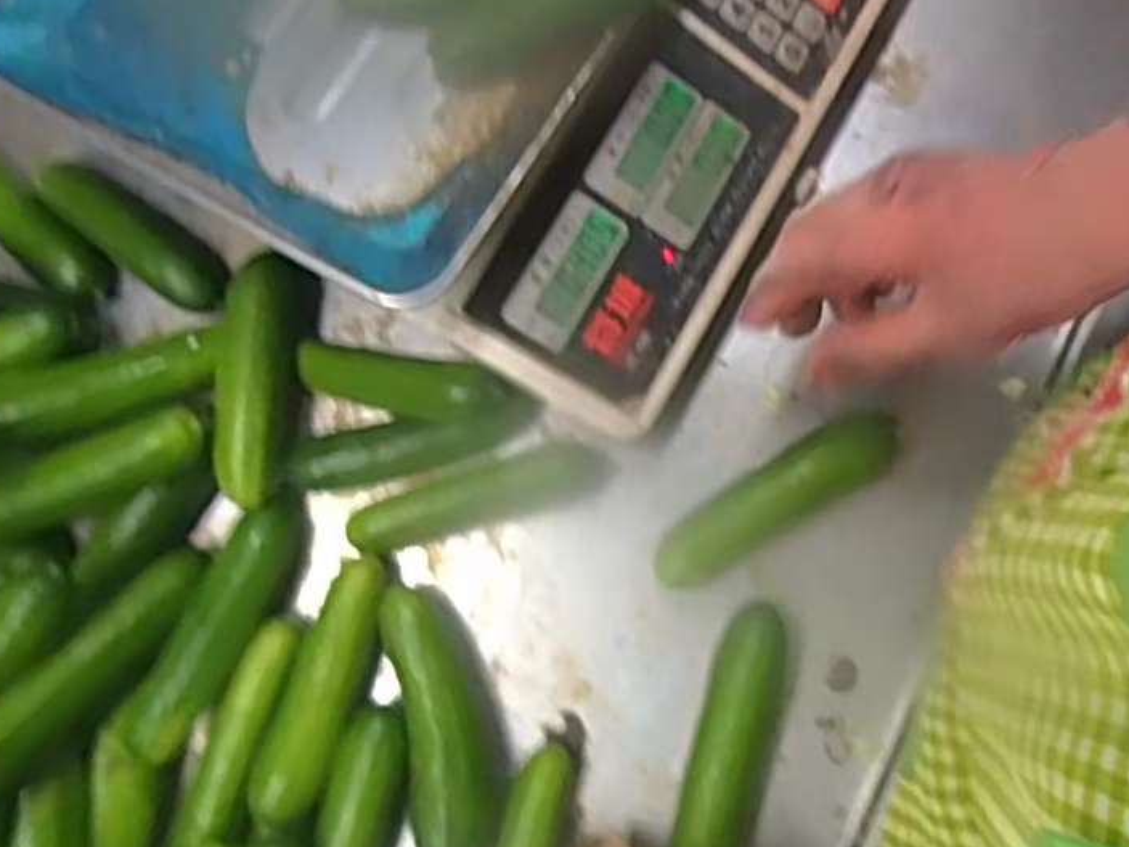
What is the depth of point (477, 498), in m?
0.469
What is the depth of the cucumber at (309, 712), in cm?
44.7
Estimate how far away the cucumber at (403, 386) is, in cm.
46.7
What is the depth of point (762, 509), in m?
0.457
